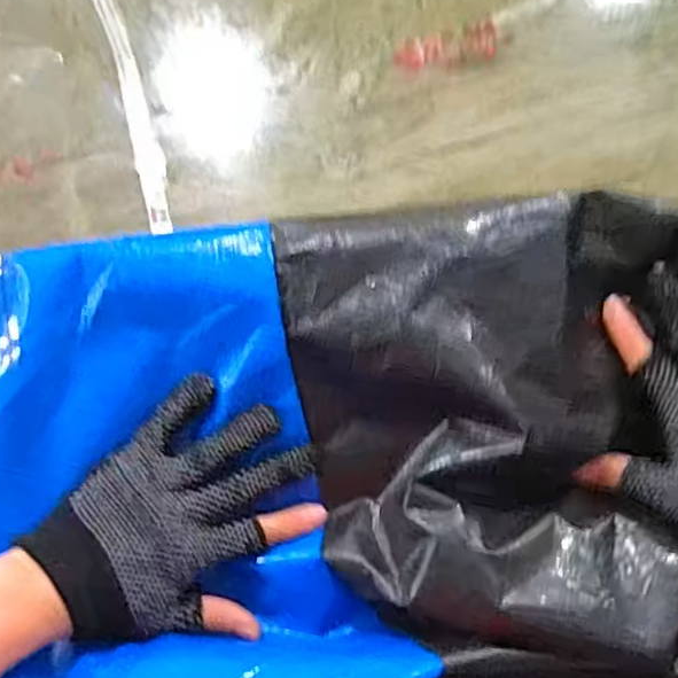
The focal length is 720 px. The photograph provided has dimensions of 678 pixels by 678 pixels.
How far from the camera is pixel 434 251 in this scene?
391mm

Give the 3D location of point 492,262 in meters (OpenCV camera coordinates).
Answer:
(0.080, -0.038, 0.393)

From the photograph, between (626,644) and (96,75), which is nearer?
(626,644)

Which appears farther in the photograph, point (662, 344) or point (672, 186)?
point (672, 186)

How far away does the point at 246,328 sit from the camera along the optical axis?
1.312 feet

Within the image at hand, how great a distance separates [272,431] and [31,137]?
0.254m

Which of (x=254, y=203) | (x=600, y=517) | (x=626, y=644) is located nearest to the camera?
(x=626, y=644)

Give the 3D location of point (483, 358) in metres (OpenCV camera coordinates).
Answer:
(0.075, 0.013, 0.384)

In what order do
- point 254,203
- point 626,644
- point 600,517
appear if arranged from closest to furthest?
point 626,644
point 600,517
point 254,203

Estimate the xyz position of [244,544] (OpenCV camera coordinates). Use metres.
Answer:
(-0.053, 0.117, 0.392)

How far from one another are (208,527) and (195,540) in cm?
1.0

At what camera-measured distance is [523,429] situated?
1.249 feet

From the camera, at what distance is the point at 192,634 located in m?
0.392

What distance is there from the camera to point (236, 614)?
1.292 ft

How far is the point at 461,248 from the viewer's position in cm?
39.2

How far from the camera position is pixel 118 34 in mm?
501

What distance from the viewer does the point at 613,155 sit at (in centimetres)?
47.3

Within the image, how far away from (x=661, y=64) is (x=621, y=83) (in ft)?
0.093

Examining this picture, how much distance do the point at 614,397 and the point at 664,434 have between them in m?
0.034

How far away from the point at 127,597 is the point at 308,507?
11.0 centimetres

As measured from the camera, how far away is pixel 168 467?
392 millimetres

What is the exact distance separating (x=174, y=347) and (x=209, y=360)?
0.020 m

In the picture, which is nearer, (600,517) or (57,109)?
(600,517)
